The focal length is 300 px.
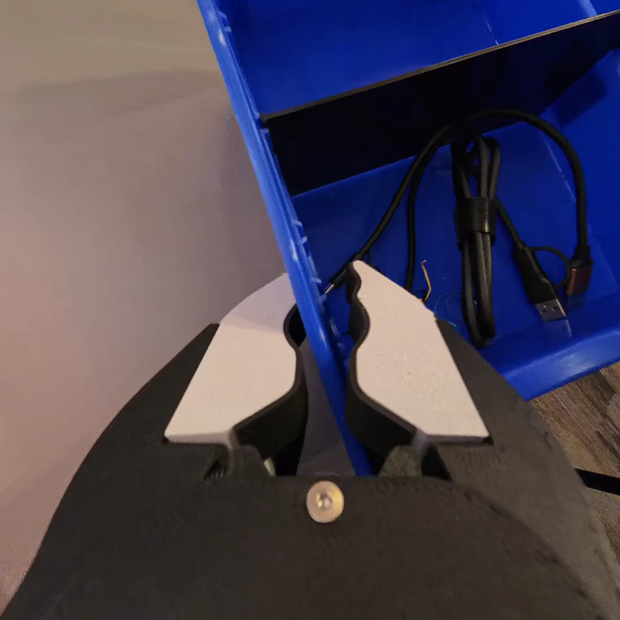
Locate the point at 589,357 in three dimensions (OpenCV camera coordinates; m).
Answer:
(0.131, 0.022, 0.135)

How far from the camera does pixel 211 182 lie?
0.20m

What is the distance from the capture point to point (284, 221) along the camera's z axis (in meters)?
0.10

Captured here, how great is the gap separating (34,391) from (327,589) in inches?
6.64

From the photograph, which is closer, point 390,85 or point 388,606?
point 388,606

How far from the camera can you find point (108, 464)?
0.204 ft

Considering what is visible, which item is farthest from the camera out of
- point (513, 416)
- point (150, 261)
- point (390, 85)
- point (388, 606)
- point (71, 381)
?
point (150, 261)

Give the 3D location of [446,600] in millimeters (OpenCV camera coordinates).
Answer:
(18, 38, 41)

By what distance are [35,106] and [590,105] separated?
1.087 feet

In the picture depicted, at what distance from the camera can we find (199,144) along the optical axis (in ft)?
0.66

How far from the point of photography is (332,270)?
7.15 inches

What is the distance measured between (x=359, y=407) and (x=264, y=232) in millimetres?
151

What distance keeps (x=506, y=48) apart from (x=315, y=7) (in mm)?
143

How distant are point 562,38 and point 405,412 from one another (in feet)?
0.60

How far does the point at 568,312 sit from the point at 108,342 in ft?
0.86

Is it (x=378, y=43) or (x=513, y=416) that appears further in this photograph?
(x=378, y=43)

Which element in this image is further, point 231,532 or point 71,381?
point 71,381

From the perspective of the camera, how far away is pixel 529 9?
168mm

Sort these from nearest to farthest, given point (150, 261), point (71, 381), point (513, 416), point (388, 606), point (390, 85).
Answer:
point (388, 606) < point (513, 416) < point (390, 85) < point (71, 381) < point (150, 261)

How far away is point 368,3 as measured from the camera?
0.635ft

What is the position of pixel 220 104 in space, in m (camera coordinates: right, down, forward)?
(-0.064, -0.150, 0.214)

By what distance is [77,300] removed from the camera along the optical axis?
163 mm

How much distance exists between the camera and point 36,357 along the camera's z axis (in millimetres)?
154
